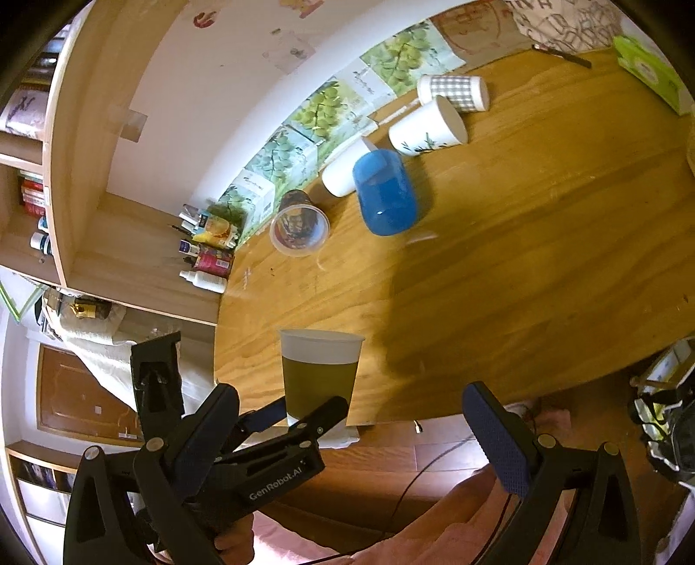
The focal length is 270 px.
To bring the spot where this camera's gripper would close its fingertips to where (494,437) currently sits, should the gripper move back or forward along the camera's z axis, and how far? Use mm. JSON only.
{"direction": "back", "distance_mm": 52}

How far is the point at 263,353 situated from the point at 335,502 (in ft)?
3.661

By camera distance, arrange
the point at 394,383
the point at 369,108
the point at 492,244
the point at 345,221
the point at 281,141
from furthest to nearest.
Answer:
the point at 281,141 → the point at 369,108 → the point at 345,221 → the point at 394,383 → the point at 492,244

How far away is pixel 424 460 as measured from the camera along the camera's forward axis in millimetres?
910

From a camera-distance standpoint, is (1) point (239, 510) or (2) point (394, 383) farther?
(2) point (394, 383)

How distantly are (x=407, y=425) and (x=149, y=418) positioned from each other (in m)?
1.051

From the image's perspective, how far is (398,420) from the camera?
0.263m

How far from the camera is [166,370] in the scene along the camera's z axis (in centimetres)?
10.6

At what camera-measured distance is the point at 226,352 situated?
574 mm

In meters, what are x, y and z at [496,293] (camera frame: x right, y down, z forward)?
(0.135, -0.012, 0.224)

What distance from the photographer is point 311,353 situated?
0.189 metres

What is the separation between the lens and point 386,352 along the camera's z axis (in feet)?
0.959

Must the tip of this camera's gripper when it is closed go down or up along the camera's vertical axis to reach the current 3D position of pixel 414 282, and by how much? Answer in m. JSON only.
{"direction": "up", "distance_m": 0.063}

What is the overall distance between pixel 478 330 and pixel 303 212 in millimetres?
304

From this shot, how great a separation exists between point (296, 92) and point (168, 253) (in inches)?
19.94

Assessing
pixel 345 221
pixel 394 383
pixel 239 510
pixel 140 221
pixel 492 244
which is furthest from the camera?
pixel 140 221

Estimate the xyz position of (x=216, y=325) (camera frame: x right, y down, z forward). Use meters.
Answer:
(-0.359, 0.050, 0.652)

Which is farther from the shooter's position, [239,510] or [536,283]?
[536,283]

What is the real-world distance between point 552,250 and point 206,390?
803mm

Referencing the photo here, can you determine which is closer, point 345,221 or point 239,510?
point 239,510

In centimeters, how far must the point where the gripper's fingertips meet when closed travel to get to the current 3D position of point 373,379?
17.5

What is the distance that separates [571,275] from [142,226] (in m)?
0.853

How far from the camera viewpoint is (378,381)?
0.953 ft

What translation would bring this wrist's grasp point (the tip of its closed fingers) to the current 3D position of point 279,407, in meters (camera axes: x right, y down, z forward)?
(-0.065, 0.054, 0.094)

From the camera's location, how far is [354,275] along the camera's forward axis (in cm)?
35.1

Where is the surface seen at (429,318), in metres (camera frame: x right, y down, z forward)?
(0.080, 0.012, 0.267)

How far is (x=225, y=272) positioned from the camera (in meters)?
0.659
